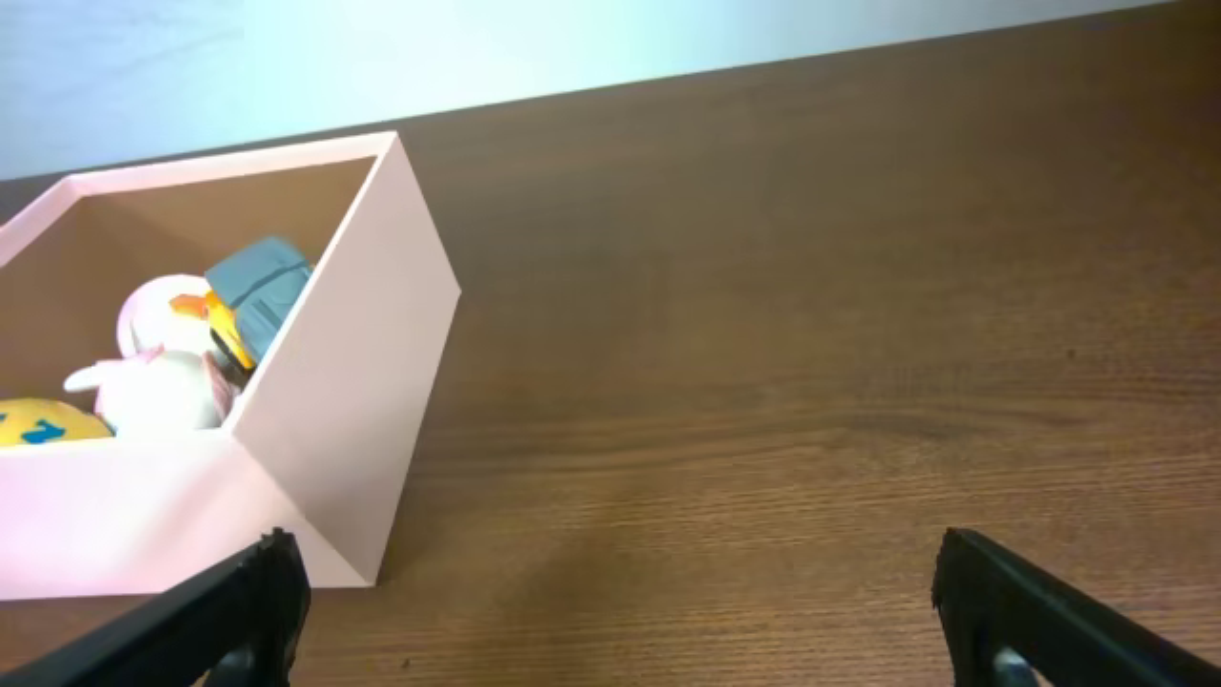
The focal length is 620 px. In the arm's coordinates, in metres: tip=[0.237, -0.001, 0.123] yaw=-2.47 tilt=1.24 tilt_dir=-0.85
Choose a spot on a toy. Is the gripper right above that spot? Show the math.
Toy: at (41, 420)
Spot straight below the gripper: below the picture
Gap right in the picture ≈ -0.240 m
Gap up in the picture ≈ 0.109 m
Picture right, in the arm's axes = (cos(yaw), sin(yaw)) = (cos(-2.47), sin(-2.47)) = (-0.783, -0.622)
Picture up, in the arm's axes = (-sin(yaw), cos(yaw)) = (0.622, -0.783)
Move = gap right × picture right + gap up × picture up = -0.240 × (-0.783, -0.622) + 0.109 × (0.622, -0.783) = (0.256, 0.064) m
New position = tip + move = (0.237, -0.001) + (0.256, 0.064) = (0.493, 0.063) m
Length of the move = √(0.256² + 0.064²) = 0.264 m
Lined up (within 0.02 m)? 0.264 ≥ 0.02, so no
